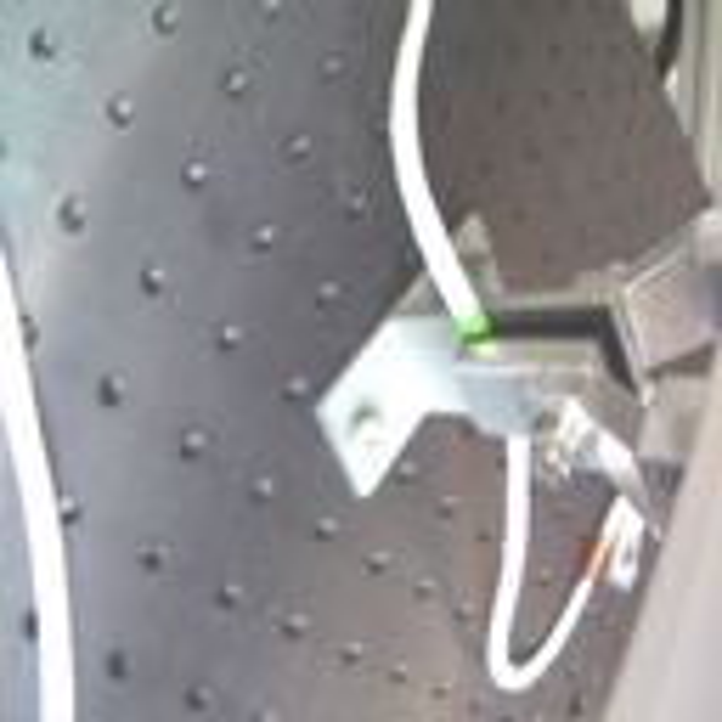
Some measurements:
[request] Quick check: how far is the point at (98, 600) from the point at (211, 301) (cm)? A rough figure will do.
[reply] 7 centimeters
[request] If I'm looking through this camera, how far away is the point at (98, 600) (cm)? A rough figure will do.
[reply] 14 centimeters
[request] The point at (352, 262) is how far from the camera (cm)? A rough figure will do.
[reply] 19 centimeters
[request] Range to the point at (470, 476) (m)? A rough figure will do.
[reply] 0.22 meters
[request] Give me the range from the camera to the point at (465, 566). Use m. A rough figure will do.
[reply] 0.22 meters
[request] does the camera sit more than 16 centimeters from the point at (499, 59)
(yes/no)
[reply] yes
